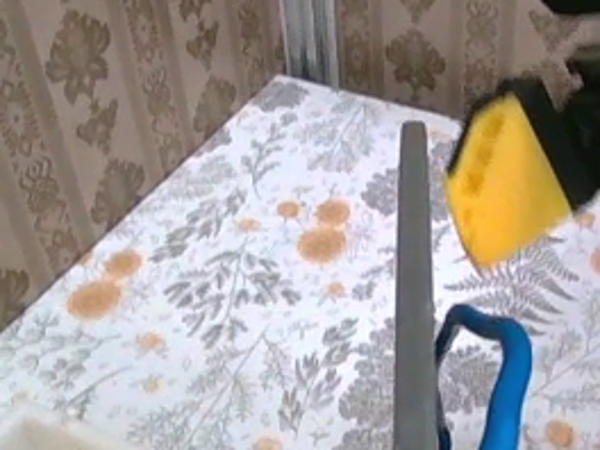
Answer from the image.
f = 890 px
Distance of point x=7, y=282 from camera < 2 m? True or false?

True

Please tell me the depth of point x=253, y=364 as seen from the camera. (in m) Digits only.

0.645

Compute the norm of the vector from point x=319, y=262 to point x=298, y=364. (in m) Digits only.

0.105

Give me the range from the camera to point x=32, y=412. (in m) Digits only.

0.535

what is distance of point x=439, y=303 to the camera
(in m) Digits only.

0.674

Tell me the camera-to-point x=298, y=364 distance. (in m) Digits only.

0.641

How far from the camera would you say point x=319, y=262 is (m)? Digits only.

0.719

